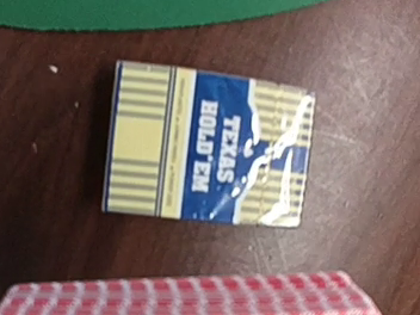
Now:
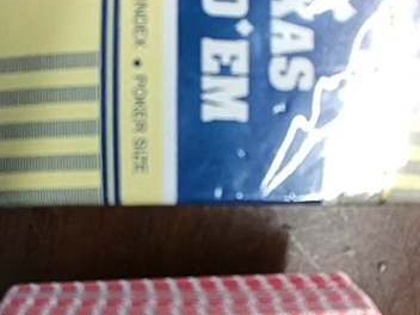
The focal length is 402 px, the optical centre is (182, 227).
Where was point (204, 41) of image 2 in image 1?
[195, 162]
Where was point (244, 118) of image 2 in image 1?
[206, 191]
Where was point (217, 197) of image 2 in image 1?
[194, 217]
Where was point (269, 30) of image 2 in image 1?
[218, 159]
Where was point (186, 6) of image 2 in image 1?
[190, 149]
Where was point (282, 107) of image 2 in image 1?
[219, 188]
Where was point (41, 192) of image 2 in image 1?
[132, 208]
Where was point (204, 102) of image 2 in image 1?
[193, 184]
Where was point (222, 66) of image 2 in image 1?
[201, 171]
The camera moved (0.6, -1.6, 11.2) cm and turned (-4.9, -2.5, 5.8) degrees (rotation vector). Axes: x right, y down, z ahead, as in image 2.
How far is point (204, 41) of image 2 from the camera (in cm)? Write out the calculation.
Same point in image 1: (195, 162)
Lens distortion: too large to triangulate
Estimated depth ~ 5.5 cm
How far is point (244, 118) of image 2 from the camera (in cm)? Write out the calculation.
Same point in image 1: (206, 191)
Lens distortion: small
With the camera's turn undone = (206, 191) rotated by (4.9, 2.5, -5.8) degrees = (218, 153)
Disparity in y = 153 - 118 = 35 px
Pixels from centre = 153 - 227 = -74 px
Depth = (focal length * move down - pixels from centre * move ahead) / disparity = (402 * (-1.6) - (-74) * 11.2) / 35 = (-643.2 - (-828.8)) / 35 = 185.6 / 35 = 5.3 cm
